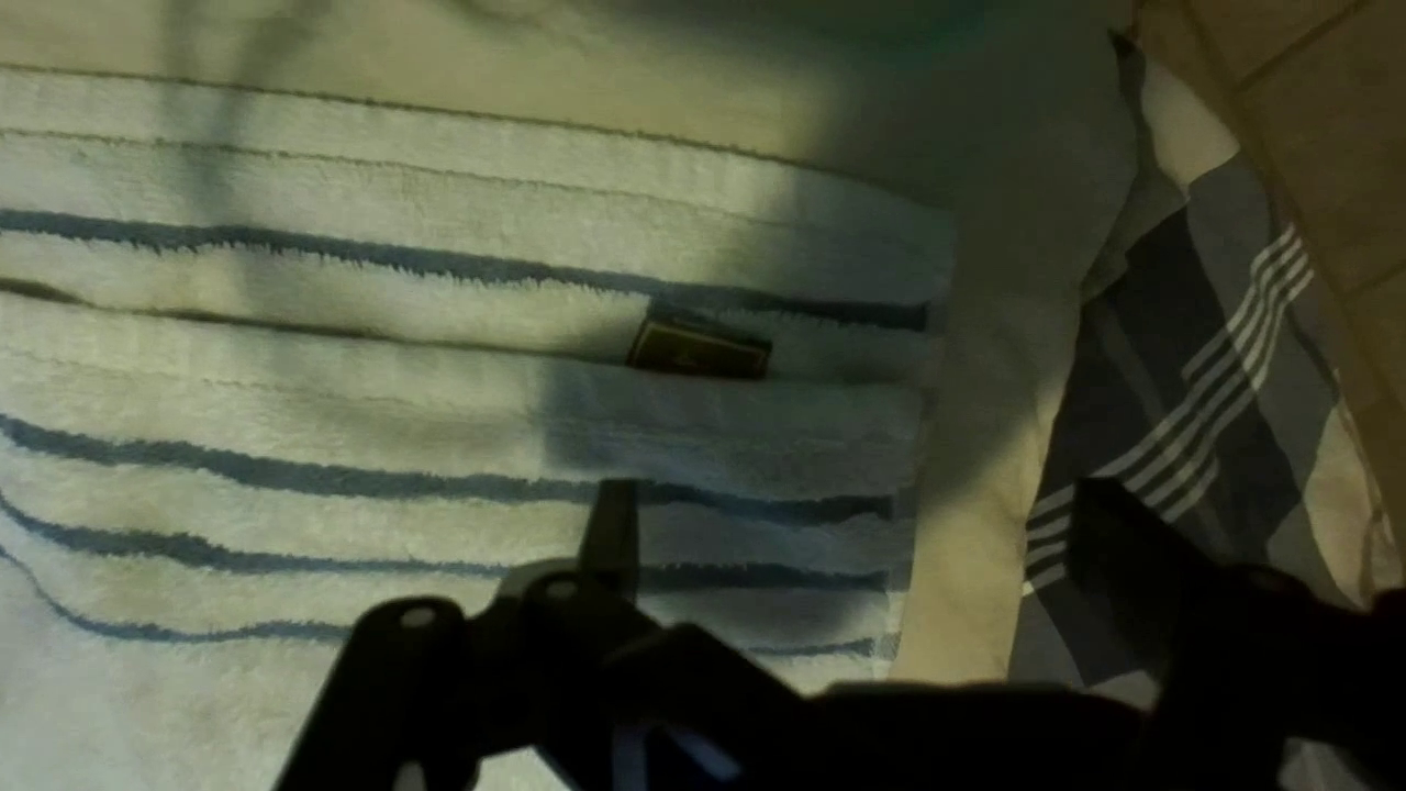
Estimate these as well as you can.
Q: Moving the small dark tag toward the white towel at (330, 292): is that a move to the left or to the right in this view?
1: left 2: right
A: 1
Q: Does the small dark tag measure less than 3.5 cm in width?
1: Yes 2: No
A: 1
